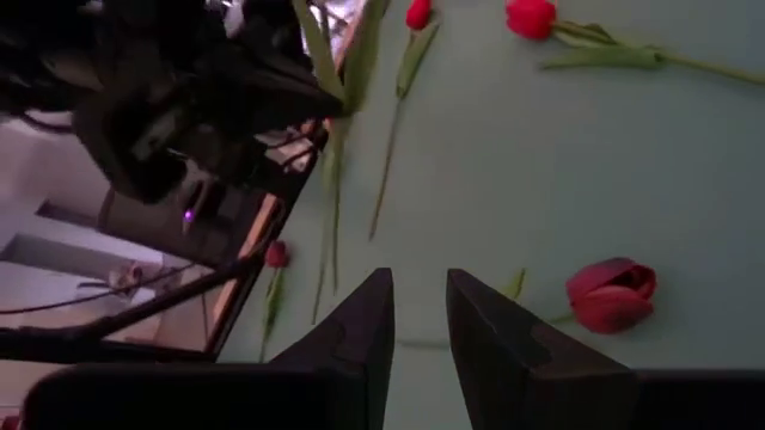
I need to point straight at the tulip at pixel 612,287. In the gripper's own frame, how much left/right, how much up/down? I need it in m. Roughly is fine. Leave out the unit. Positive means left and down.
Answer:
[-0.11, 0.05]
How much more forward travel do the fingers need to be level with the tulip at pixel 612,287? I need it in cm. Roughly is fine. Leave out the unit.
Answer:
8
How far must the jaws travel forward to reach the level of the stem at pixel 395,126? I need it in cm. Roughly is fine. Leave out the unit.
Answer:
40
